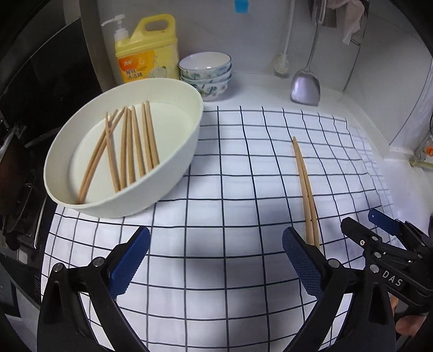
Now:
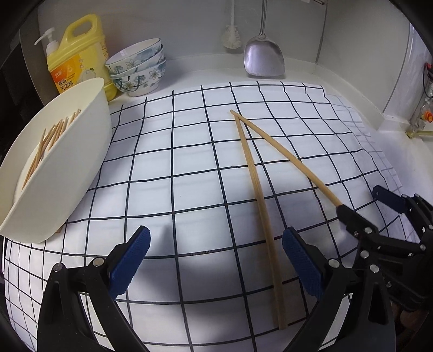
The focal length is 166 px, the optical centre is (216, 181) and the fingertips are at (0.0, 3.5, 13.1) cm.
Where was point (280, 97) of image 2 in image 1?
[316, 126]
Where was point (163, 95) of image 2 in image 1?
[231, 108]
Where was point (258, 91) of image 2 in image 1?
[302, 119]
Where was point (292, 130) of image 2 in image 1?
[322, 154]
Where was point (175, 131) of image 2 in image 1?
[245, 142]
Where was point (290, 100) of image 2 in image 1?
[323, 129]
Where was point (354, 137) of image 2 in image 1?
[363, 163]
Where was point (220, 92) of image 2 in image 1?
[275, 115]
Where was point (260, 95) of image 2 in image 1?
[303, 123]
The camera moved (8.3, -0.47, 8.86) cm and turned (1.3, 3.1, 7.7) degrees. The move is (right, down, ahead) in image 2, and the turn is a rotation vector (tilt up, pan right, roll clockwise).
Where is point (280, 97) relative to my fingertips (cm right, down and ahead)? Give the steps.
In image 1: (316, 126)
Lens distortion: too large to triangulate
Depth ≈ 23.7 cm
Right of the camera ≈ 10.6 cm
Down from the camera ≈ -13.9 cm
From the fingertips = (right, down, depth) − fingertips = (10.6, -13.9, 23.7) − (0.0, 3.5, 13.1) = (10.6, -17.4, 10.6) cm
Between the fingers? no
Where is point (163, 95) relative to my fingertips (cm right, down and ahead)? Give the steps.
In image 1: (231, 108)
Lens distortion: too large to triangulate
Depth ≈ 23.7 cm
Right of the camera ≈ -8.8 cm
Down from the camera ≈ -14.1 cm
From the fingertips = (right, down, depth) − fingertips = (-8.8, -14.1, 23.7) − (0.0, 3.5, 13.1) = (-8.8, -17.6, 10.6) cm
Between the fingers? no
